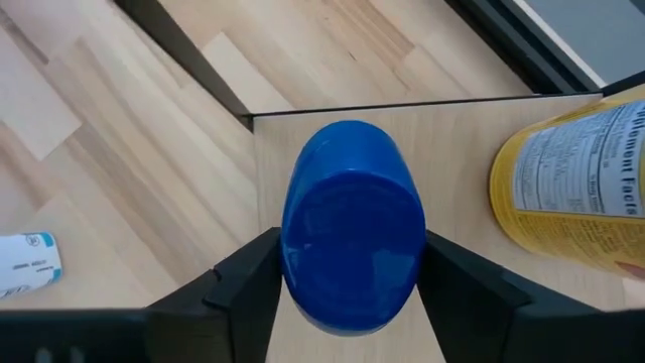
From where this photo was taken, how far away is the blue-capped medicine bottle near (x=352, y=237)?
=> 8.9 cm.
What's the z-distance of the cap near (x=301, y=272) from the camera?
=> 9.0 cm.
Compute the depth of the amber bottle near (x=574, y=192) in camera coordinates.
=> 11.3 cm.
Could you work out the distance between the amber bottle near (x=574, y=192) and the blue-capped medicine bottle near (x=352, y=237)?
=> 8.5 cm.
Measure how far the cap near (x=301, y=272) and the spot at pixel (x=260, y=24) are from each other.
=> 20.3 cm.
